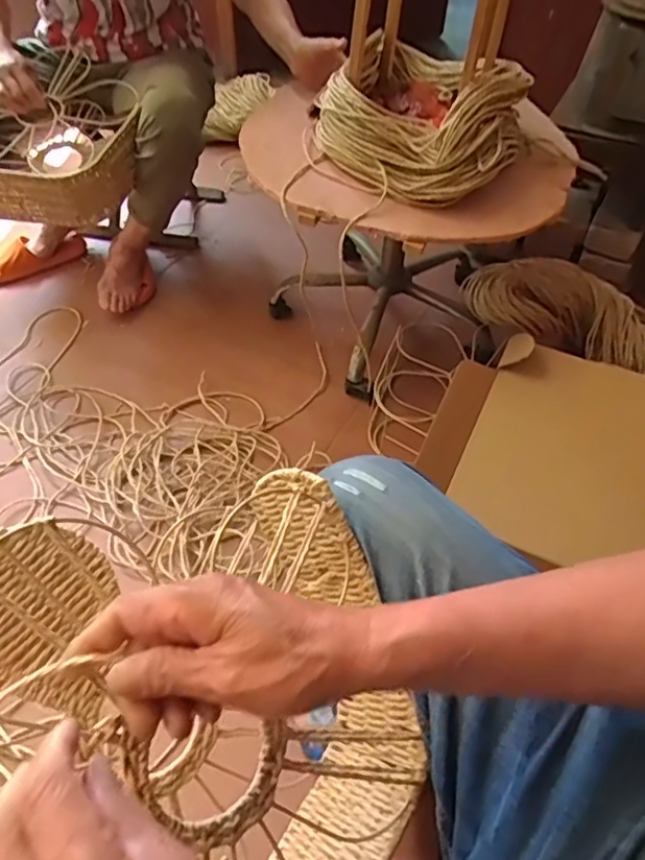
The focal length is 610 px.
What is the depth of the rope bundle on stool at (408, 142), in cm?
95.3
